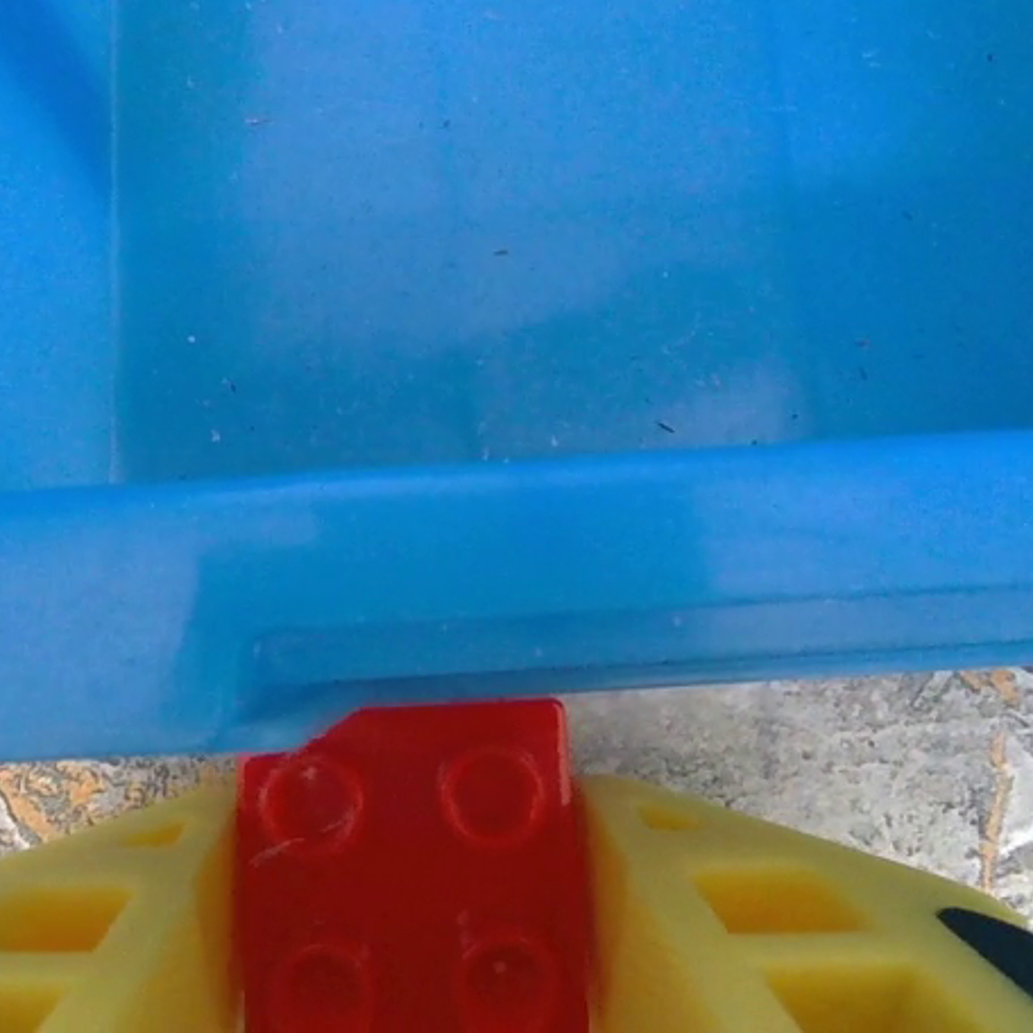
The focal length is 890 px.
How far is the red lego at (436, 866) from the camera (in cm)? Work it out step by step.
Real size: about 3.2 cm
Opposite edges: (238, 866), (585, 866)
Size in the image = 585 - 238 = 347 px
Distance = focal length * real size / size in the image = 890 * 3.2 / 347 = 8.2 cm
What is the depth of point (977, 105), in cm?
10.8
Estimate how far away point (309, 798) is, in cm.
8.2
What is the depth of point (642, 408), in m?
0.104
